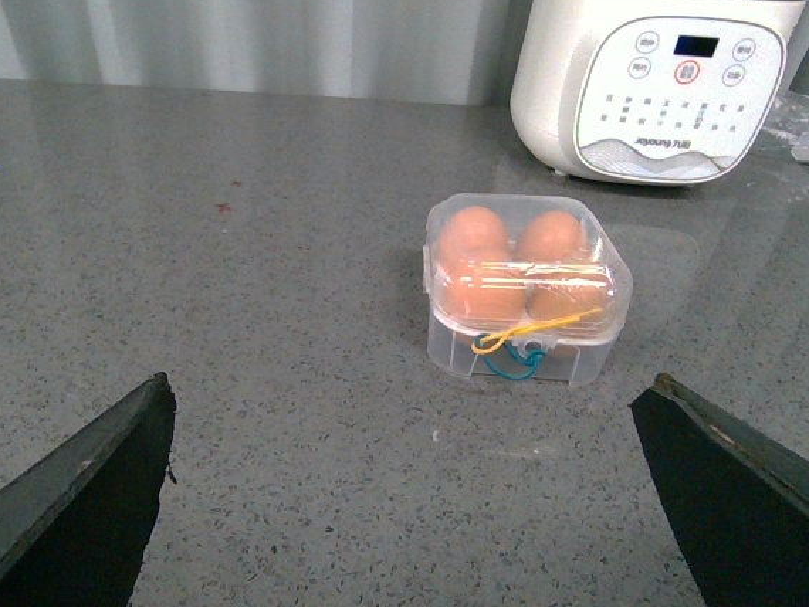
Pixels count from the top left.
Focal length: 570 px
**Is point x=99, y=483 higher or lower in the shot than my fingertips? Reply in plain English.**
Point x=99, y=483 is lower in the shot.

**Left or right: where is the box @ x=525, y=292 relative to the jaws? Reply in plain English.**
Looks like right.

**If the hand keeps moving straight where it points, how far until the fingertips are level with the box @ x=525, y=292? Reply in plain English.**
Around 157 mm to go.

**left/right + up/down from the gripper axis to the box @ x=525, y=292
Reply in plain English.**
Go 75 mm to the right and 76 mm down.

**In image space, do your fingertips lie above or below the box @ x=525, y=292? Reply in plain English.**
In the photo, the fingertips are below the box @ x=525, y=292.

